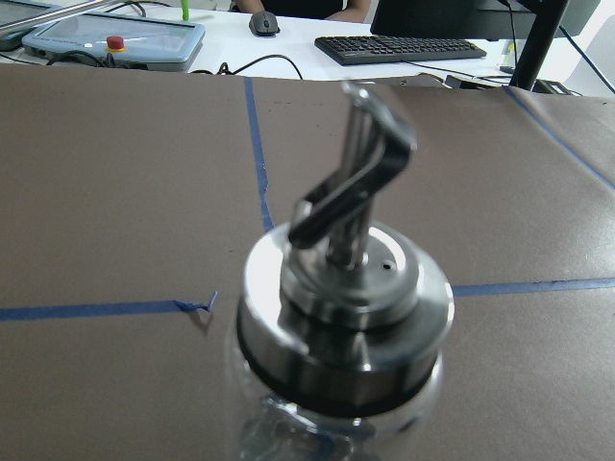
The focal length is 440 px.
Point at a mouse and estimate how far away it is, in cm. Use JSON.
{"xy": [263, 21], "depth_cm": 107.3}
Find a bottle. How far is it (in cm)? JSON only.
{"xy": [344, 311], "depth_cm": 9.8}
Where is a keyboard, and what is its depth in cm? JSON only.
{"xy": [370, 48], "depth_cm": 104.1}
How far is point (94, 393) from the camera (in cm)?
24.6
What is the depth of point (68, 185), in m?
0.38
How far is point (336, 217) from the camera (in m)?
0.10
